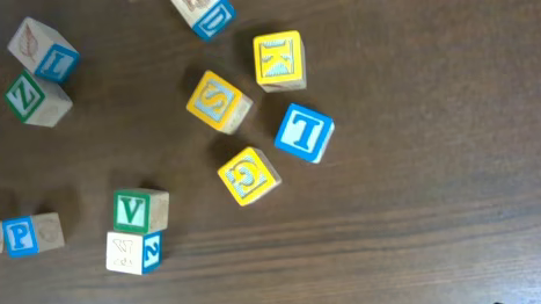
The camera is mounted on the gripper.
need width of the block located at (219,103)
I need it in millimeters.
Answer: 39 mm, roughly.
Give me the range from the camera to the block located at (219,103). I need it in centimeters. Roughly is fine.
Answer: It's 26 cm away.
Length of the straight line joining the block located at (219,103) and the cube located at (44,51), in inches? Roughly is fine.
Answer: My estimate is 6 in.
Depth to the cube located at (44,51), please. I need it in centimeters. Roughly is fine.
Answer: Around 28 cm.
